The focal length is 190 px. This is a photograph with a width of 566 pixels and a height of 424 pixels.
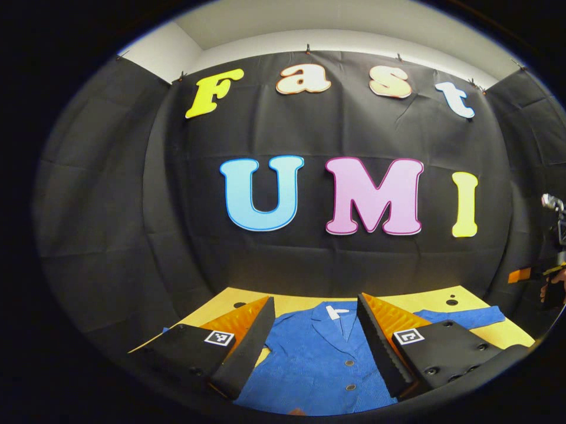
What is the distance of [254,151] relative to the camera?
28.09 inches

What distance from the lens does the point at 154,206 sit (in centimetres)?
82.1

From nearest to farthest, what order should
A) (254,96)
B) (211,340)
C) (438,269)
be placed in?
1. (211,340)
2. (438,269)
3. (254,96)

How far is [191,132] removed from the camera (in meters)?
0.797

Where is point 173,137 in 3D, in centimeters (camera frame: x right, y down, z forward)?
(-61.0, -44.8, 81.7)

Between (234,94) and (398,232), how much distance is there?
98.3cm

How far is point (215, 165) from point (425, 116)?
0.906m

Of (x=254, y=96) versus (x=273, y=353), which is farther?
(x=254, y=96)

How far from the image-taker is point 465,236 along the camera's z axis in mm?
471

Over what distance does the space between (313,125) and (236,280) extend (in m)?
0.837

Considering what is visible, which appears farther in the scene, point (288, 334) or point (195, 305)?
point (195, 305)

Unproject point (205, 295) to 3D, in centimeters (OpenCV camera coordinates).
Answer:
(-47.4, 53.8, 93.9)

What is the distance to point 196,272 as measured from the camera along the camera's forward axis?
3.030 feet

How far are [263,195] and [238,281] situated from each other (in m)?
0.485

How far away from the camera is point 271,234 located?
74.4 centimetres

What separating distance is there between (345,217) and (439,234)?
0.379 meters

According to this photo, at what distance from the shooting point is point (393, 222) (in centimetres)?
57.5

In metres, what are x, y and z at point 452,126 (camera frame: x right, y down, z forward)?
(0.656, -0.410, 0.448)

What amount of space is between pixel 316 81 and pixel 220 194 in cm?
69.5

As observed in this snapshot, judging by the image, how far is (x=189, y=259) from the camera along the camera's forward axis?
91.2 cm

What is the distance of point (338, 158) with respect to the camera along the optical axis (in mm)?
625

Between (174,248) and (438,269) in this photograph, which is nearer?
(438,269)

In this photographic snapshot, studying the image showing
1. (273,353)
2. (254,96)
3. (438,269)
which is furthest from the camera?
(254,96)
